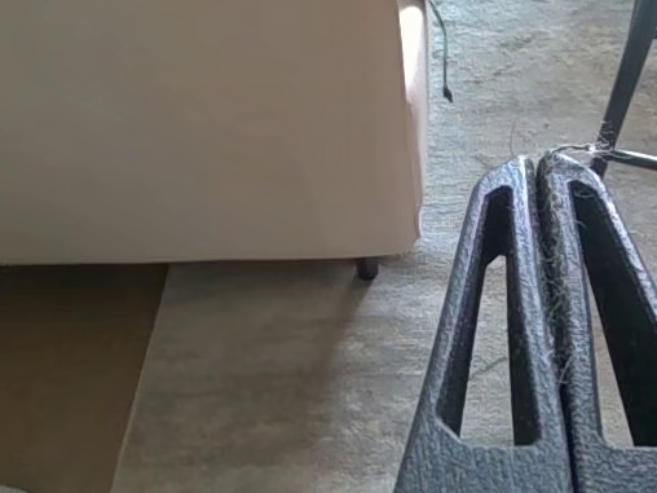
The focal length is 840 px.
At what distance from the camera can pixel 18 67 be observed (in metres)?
1.012

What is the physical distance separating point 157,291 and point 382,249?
1.404ft

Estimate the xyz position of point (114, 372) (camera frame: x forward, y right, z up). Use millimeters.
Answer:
(1373, -325, -195)

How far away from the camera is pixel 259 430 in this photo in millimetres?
1264

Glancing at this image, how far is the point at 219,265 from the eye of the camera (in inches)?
57.65

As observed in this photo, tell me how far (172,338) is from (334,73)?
0.601 metres

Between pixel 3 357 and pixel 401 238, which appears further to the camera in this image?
pixel 3 357

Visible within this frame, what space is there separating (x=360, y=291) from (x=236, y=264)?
0.225 m

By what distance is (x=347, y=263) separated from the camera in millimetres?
1420

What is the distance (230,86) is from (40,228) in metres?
0.422

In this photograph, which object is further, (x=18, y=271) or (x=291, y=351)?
(x=18, y=271)

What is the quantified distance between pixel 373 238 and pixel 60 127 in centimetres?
43.3

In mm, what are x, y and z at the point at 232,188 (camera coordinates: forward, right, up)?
(1147, -124, 78)

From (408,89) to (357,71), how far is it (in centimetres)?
10.0

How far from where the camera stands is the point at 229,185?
44.97 inches

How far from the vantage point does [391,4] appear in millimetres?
904

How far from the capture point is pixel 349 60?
95.0cm

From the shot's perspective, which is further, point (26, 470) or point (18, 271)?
point (18, 271)

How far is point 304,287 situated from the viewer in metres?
1.403

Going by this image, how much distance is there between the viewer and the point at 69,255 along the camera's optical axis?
1.309 metres

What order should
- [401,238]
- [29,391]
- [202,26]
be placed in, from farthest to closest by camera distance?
[29,391] > [401,238] > [202,26]

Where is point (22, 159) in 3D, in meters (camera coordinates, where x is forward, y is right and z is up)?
(1.142, -0.385, 0.112)

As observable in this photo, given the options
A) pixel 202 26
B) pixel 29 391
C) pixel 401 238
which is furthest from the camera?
pixel 29 391
